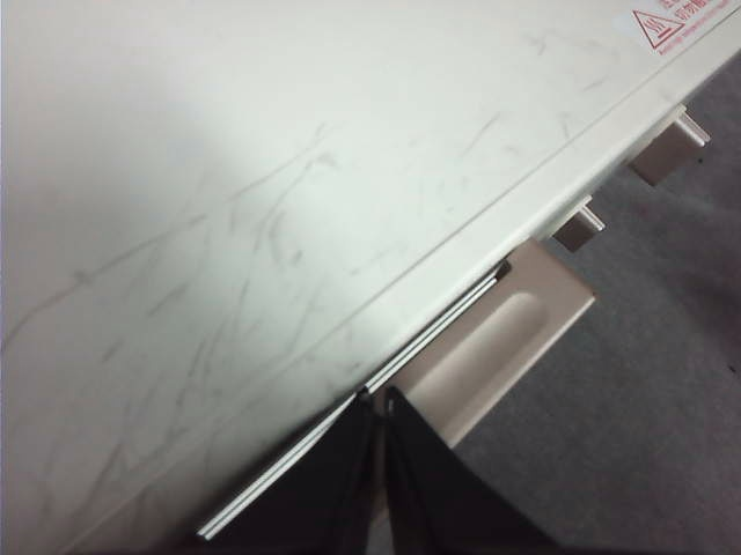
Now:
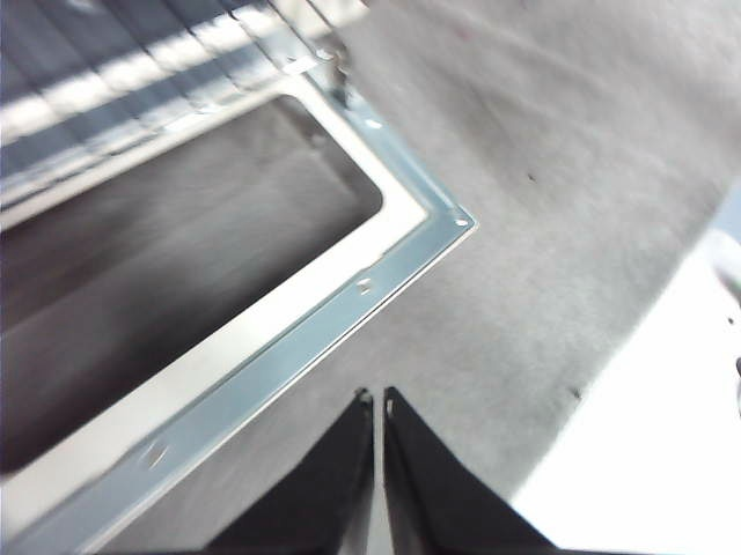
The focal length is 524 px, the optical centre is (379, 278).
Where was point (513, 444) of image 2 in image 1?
out of view
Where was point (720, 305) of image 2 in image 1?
out of view
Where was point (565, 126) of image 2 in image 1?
out of view
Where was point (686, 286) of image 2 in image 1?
out of view
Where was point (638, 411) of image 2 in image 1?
out of view
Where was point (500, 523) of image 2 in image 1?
on the gripper
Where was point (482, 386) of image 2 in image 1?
out of view
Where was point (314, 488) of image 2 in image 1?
on the gripper
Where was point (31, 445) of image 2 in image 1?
out of view
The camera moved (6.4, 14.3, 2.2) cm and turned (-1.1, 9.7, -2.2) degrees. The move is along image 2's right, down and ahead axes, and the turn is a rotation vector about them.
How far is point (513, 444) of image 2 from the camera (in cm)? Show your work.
Match in image 1: out of view, so can't triangulate
Depth: about 30.9 cm
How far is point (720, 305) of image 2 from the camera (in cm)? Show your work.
Match in image 1: out of view, so can't triangulate
Depth: about 41.3 cm
